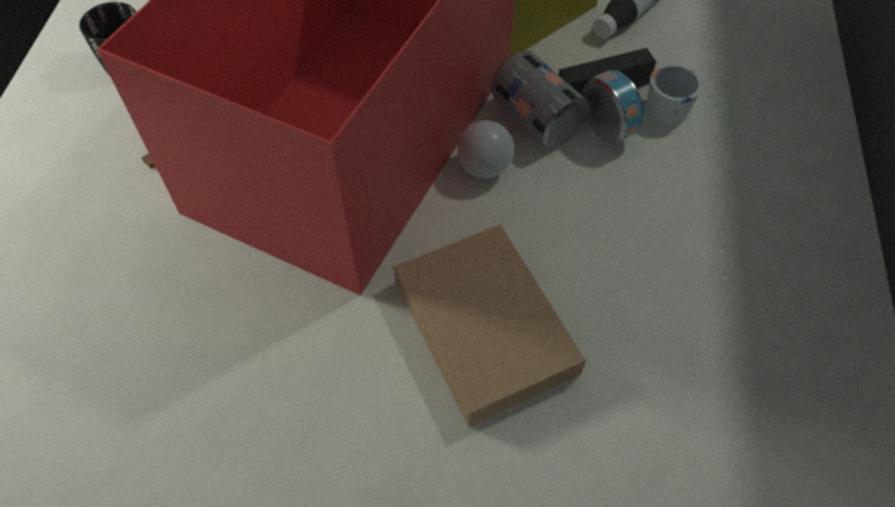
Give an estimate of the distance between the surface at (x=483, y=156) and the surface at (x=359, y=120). Roughly 250 millimetres
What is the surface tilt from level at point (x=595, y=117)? Roughly 90 degrees
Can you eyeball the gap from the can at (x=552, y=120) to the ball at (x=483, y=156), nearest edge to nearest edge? Roughly 32 millimetres
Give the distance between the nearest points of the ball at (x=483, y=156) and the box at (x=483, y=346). Roughly 76 millimetres
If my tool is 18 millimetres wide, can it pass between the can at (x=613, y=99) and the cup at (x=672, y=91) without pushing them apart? Yes
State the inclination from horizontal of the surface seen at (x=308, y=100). Roughly 0 degrees
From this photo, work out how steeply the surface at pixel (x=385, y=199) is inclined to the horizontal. Roughly 90 degrees
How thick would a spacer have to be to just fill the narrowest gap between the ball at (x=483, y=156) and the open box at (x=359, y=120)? Roughly 12 millimetres
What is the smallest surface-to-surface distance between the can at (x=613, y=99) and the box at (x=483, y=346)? Roughly 195 millimetres
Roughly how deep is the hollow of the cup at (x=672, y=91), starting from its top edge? Roughly 45 millimetres
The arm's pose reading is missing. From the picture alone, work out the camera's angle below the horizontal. Roughly 57 degrees
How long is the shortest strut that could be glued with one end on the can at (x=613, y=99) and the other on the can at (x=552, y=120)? Roughly 7 millimetres
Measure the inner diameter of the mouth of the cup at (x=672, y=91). Roughly 54 millimetres
